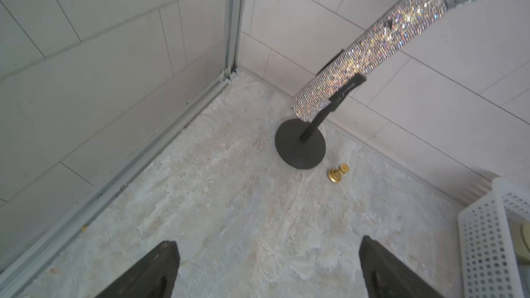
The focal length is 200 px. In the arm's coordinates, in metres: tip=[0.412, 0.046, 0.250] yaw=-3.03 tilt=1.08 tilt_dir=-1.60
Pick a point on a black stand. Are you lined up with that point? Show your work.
Black stand: at (299, 140)
Where the gripper would land if lowered vertically: (228, 265)
Gap right in the image ≈ 0.117 m
Gap up in the image ≈ 0.205 m
Image right, in the arm's axes = (cos(yaw), sin(yaw)) = (cos(-3.03), sin(-3.03)) = (-0.994, -0.111)
Image up, in the arm's axes = (-sin(yaw), cos(yaw)) = (0.111, -0.994)
Move = gap right * image right + gap up * image up = 0.117 * (-0.994, -0.111) + 0.205 * (0.111, -0.994) = (-0.094, -0.217) m
Goal = tip + move = (0.412, 0.046) + (-0.094, -0.217) = (0.318, -0.171) m
Length of the move = sqrt((-0.094)^2 + (-0.217)^2) = 0.236 m
Lined up (within 0.02 m)? 0.236 >= 0.02, so no
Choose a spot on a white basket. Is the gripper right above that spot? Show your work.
White basket: at (491, 278)
Where the gripper would land if lowered vertically: (228, 265)
Gap right in the image ≈ 0.402 m
Gap up in the image ≈ -0.016 m
Image right, in the arm's axes = (cos(yaw), sin(yaw)) = (cos(-3.03), sin(-3.03)) = (-0.994, -0.111)
Image up, in the arm's axes = (-sin(yaw), cos(yaw)) = (0.111, -0.994)
Move = gap right * image right + gap up * image up = 0.402 * (-0.994, -0.111) + (-0.016) * (0.111, -0.994) = (-0.401, -0.029) m
Goal = tip + move = (0.412, 0.046) + (-0.401, -0.029) = (0.011, 0.017) m
Length of the move = sqrt((-0.401)^2 + (-0.029)^2) = 0.402 m
Lined up (within 0.02 m)? 0.402 >= 0.02, so no
